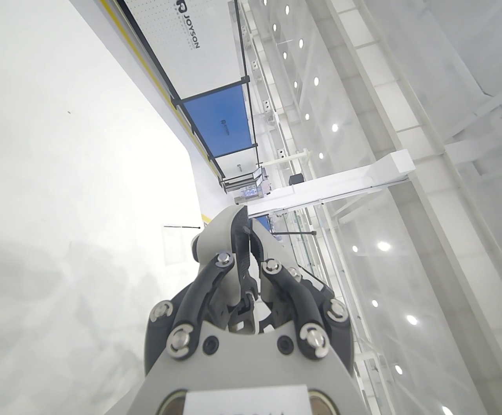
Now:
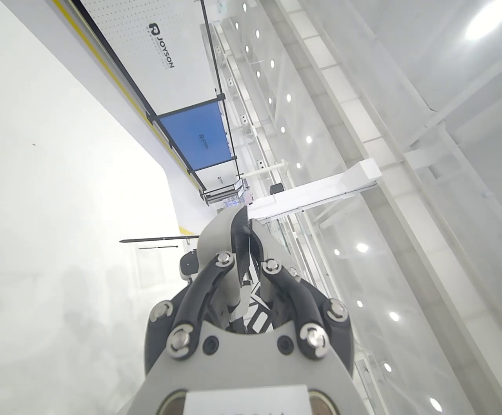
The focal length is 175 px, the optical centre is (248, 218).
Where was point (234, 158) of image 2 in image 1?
[255, 145]
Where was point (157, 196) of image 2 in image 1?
[181, 179]
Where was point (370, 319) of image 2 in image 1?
[385, 319]
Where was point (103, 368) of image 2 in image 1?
[129, 342]
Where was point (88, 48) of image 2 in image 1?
[116, 29]
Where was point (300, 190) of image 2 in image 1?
[321, 182]
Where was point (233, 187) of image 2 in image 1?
[251, 175]
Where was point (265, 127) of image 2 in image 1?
[288, 113]
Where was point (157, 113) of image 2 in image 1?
[181, 97]
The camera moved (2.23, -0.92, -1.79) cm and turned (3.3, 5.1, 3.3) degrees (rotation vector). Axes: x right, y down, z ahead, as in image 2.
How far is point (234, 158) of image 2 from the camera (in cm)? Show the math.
Match in image 1: (255, 145)
Lens distortion: small
Without the rotation = (255, 145) rotated by (-3.3, -5.1, -3.3) degrees = (236, 157)
Parallax in x = 236 - 234 = 2 px, too small to triangulate
Depth by eye ~ 331.8 cm
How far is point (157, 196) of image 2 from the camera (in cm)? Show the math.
Match in image 1: (181, 179)
Lens distortion: small
Without the rotation = (181, 179) rotated by (-3.3, -5.1, -3.3) degrees = (161, 193)
Parallax in x = 161 - 157 = 4 px, too small to triangulate
Depth by eye ~ 55.3 cm
